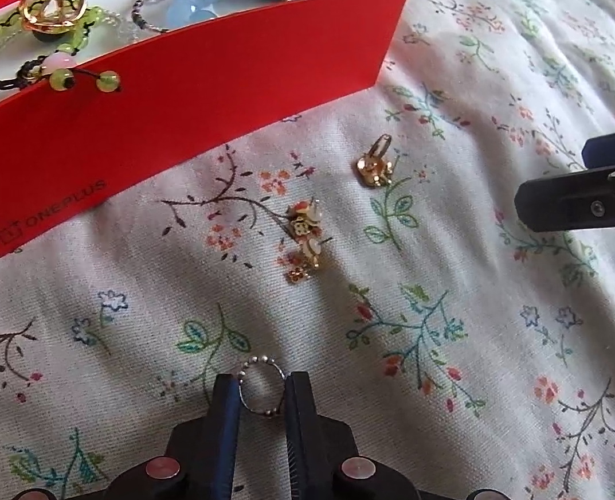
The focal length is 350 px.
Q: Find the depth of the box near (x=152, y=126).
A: 4.8 in
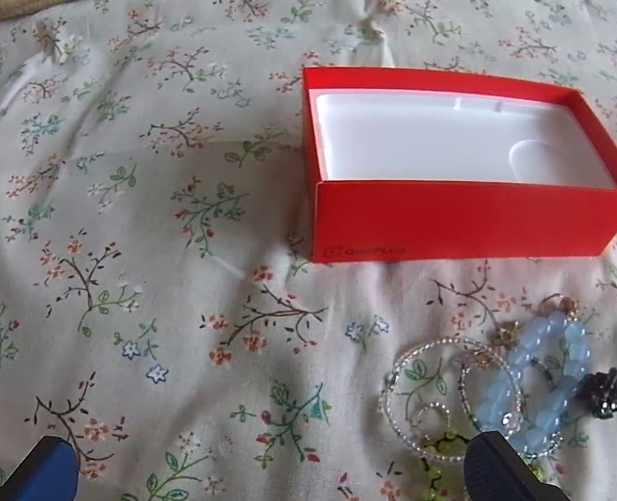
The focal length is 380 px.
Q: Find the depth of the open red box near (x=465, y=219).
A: 8.1 in
